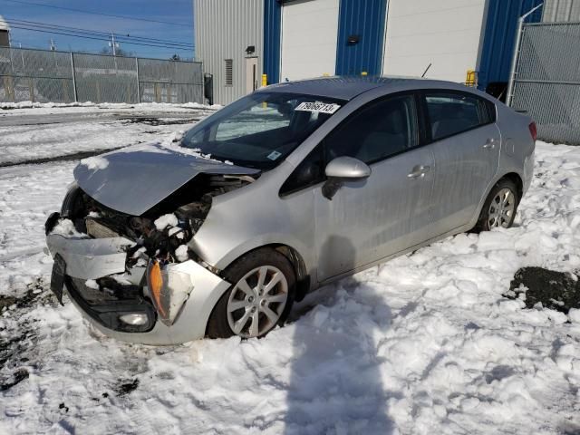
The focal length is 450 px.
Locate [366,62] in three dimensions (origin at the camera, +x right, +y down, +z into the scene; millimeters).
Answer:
(2555, -5185, 14984)

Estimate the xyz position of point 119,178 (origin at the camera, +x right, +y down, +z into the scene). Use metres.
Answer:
(-1.11, -0.26, 2.93)

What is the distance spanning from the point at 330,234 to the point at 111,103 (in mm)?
22393

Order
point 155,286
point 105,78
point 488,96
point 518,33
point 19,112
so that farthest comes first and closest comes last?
1. point 105,78
2. point 19,112
3. point 518,33
4. point 488,96
5. point 155,286

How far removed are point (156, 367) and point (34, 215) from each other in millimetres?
3425

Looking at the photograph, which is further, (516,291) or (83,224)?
(516,291)

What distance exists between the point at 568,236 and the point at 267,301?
3.50 metres

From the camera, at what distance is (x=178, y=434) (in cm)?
221

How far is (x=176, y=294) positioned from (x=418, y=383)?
1.44m

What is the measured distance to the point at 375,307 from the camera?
10.8ft

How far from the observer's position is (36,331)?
10.0 feet

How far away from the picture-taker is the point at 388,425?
88.4 inches

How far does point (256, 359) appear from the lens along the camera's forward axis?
2.72 metres

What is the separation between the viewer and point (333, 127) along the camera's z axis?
10.3 ft

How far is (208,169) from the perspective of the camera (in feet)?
9.32

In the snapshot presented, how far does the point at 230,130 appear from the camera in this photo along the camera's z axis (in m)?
3.88

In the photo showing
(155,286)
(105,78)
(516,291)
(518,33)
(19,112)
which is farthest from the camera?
(105,78)

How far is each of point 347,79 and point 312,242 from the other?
168cm

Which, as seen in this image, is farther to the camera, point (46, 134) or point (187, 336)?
point (46, 134)

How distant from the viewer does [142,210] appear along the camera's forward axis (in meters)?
2.61

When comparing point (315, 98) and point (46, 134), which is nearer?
point (315, 98)

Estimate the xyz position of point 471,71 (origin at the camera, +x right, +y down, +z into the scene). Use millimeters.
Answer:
(4874, -3926, 12047)

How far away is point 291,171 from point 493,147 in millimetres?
2311
